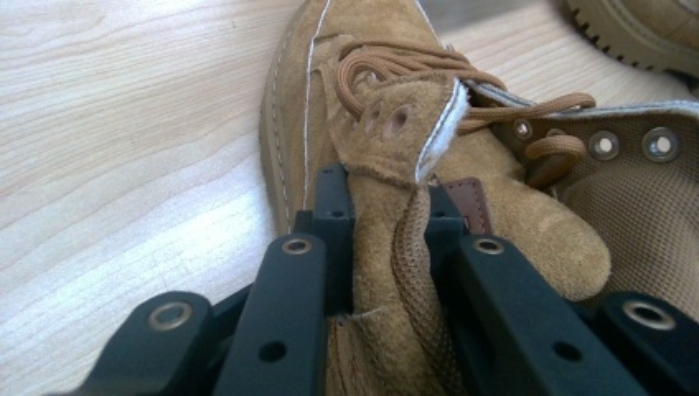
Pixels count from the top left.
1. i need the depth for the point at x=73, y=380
Its depth is about 15.4cm.
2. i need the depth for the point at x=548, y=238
Its depth is about 8.7cm.
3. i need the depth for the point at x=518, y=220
Its depth is about 9.2cm.
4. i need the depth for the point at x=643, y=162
Its depth is about 9.9cm.
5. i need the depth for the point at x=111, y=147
Its depth is about 19.2cm.
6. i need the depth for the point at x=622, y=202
Its depth is about 9.6cm.
